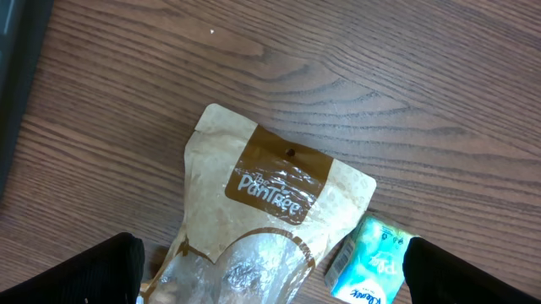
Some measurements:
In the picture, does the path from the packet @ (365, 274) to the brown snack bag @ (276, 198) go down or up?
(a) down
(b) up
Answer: b
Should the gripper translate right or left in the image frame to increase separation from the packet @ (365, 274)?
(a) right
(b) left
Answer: b
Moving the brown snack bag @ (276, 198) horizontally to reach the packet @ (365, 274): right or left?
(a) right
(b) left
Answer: a
